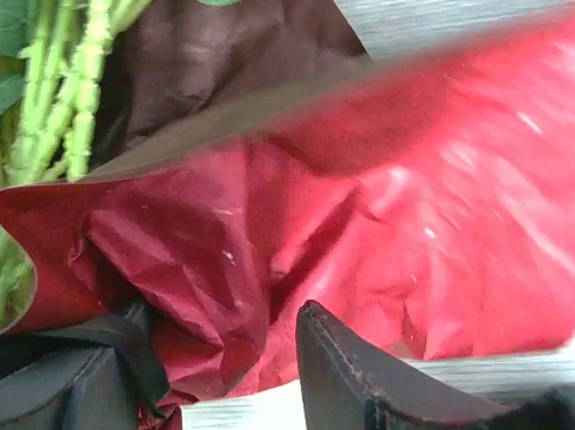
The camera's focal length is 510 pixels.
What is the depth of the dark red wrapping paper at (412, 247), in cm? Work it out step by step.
Actual span ≈ 12.5 cm
Edge pixels: (356, 84), (450, 356)
Span in the image = sqrt((450 - 356)^2 + (356 - 84)^2) = 288 px
Distance = focal length * actual span / span in the image = 510 * 12.5 / 288 = 22.1 cm
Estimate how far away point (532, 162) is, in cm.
20.8
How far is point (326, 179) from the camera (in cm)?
20.7
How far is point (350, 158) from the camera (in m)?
0.210
